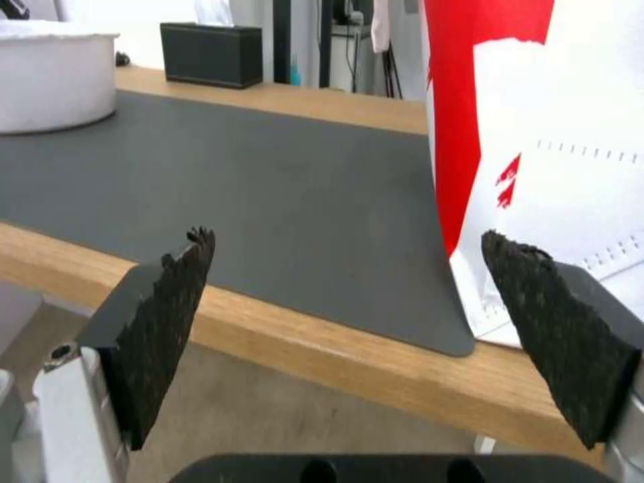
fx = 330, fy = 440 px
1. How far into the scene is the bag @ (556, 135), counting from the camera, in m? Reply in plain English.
Somewhere near 0.169 meters.
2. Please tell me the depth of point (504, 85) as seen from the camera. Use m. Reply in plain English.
I'd estimate 0.178 meters.
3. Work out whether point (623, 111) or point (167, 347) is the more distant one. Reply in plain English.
It would be point (623, 111).
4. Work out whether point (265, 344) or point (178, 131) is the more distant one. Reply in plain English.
The farther one is point (178, 131).
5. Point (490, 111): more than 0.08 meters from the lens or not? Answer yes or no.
yes
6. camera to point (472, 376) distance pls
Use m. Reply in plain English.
Somewhere near 0.190 meters.
